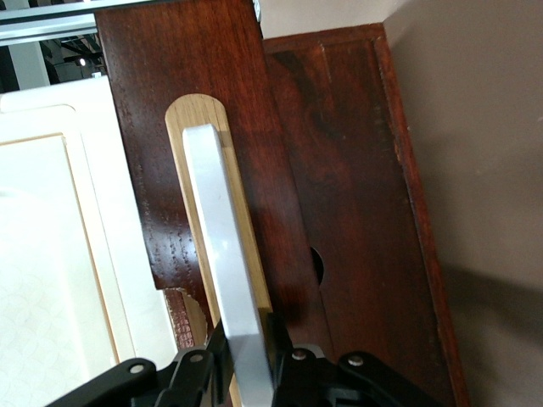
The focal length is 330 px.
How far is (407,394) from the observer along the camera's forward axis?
92 millimetres

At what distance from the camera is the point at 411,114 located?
245 mm

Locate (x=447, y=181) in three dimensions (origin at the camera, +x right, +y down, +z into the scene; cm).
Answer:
(11.9, -1.8, 22.4)

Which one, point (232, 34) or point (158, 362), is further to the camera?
point (158, 362)

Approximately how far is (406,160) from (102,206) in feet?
0.74

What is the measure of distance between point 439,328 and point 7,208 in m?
0.33

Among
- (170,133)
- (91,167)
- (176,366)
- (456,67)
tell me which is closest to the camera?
(176,366)

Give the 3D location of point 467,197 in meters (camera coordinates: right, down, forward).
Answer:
(0.123, -0.007, 0.209)

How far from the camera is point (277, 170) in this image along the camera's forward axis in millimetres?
162

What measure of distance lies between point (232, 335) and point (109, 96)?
0.616ft

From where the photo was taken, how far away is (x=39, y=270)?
0.737 ft

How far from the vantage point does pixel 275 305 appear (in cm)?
16.5

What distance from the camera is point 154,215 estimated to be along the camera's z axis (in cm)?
15.8

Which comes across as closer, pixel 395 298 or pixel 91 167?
pixel 91 167

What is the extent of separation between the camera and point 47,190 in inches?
8.81

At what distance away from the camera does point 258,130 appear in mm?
160

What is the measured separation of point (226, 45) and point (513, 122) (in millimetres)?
147

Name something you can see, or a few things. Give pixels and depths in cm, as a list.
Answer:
- white handle [221,246]: 13.3 cm
